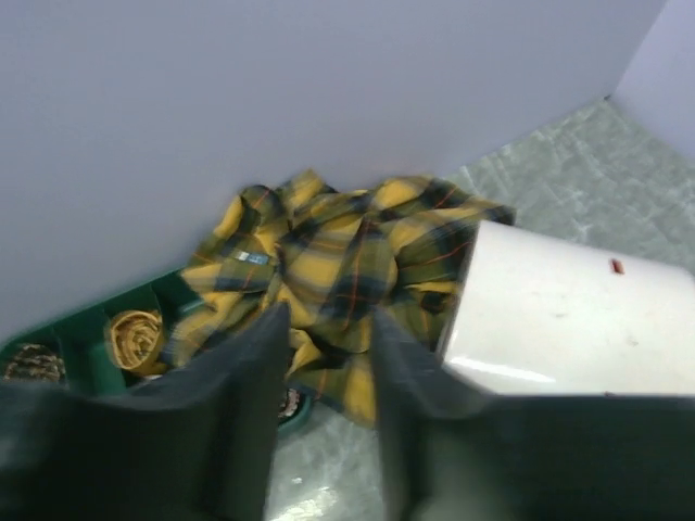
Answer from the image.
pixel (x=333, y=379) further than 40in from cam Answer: nope
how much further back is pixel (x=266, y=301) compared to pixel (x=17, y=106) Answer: ~5.1in
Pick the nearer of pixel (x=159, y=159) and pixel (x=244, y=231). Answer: pixel (x=159, y=159)
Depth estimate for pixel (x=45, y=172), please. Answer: ~14.3in
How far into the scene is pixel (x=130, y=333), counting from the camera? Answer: ~20.4in
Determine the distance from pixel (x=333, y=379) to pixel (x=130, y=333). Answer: ~10.3in
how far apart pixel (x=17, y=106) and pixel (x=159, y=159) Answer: ~4.5in
